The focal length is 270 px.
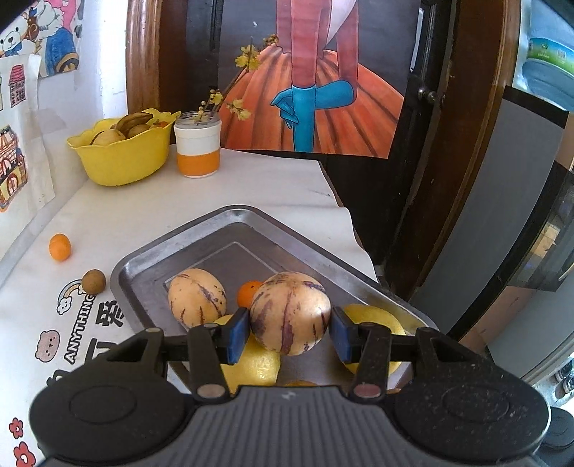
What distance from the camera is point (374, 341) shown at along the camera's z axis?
87 millimetres

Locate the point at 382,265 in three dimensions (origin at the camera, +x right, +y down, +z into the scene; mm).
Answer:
(451, 91, 1222)

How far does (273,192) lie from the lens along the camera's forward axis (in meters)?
0.419

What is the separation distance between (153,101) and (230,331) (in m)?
0.549

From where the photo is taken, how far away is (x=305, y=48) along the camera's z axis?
0.598 metres

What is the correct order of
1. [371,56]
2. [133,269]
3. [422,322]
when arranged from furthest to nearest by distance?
1. [371,56]
2. [133,269]
3. [422,322]

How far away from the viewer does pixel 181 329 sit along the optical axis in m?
0.214

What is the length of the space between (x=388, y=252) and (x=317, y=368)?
1.069m

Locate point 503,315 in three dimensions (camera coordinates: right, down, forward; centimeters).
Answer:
(64.6, 20.7, 58.8)

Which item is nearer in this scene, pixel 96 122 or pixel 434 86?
pixel 96 122

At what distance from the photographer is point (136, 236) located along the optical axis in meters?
0.302

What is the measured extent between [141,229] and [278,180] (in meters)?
0.243

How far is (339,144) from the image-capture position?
82.1 centimetres

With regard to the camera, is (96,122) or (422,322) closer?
(422,322)

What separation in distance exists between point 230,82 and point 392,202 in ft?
2.469

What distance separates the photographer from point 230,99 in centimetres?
66.7

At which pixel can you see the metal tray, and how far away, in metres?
[230, 219], 0.335 metres

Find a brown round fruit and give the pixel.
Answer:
(93,281)

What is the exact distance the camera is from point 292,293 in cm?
13.6

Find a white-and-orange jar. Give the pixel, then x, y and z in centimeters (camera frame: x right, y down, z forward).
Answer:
[197, 149], at (-15.0, -15.9, 39.9)
